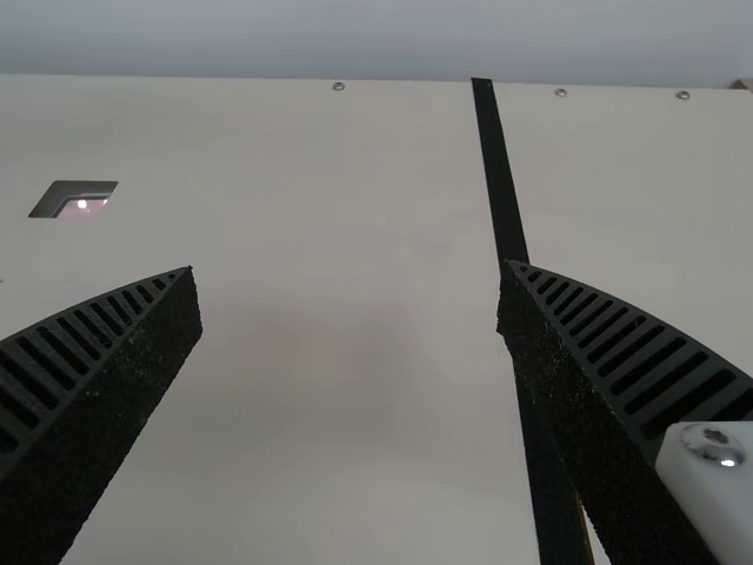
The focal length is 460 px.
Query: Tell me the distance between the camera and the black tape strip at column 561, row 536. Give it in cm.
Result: 24.3 cm
